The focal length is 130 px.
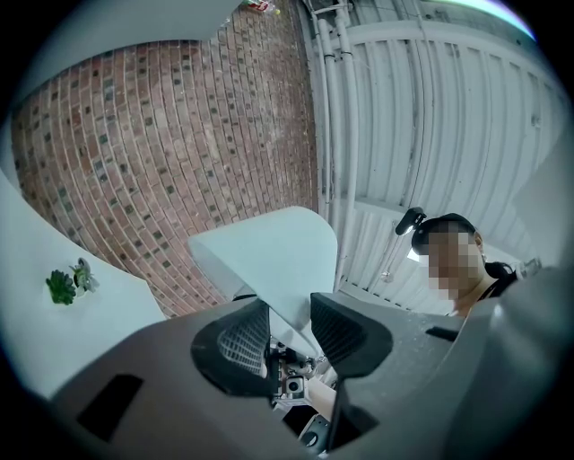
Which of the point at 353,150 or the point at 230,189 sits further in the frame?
the point at 353,150

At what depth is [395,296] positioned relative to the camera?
6.750 ft

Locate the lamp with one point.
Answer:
(270,256)

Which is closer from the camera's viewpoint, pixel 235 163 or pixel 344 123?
pixel 235 163

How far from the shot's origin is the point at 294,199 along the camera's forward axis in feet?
4.66

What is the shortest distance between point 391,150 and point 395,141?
113 mm

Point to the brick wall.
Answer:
(162,163)

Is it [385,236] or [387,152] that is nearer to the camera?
[387,152]

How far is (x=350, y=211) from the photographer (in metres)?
1.53

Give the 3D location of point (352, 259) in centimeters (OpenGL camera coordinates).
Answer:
(124.1, -60.8, -240.7)

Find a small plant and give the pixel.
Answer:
[62,288]

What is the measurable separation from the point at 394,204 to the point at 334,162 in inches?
38.09

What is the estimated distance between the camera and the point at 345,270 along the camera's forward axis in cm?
269.0

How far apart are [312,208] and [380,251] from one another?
1344mm

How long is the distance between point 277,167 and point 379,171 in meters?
1.28

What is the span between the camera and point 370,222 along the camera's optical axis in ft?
6.06

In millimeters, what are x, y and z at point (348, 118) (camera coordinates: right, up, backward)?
(604, 1090, -1070)

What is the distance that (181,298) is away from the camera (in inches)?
29.99

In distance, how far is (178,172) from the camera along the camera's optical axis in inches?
23.01

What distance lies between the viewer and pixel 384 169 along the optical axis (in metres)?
1.38
